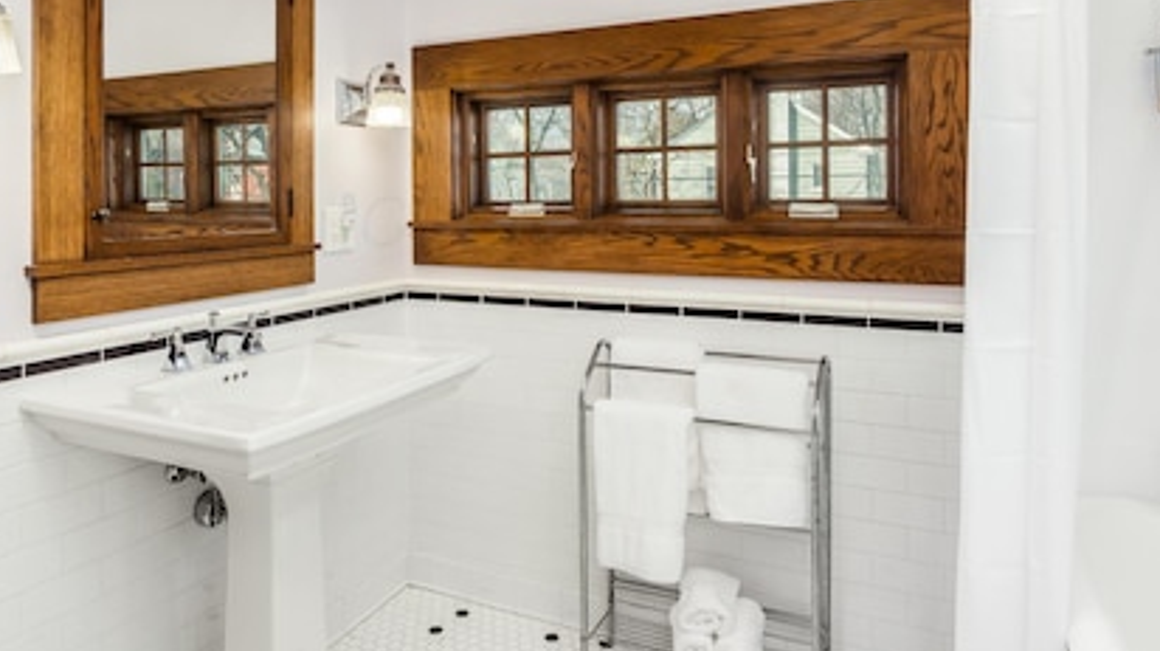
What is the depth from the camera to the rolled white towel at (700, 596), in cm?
199.3
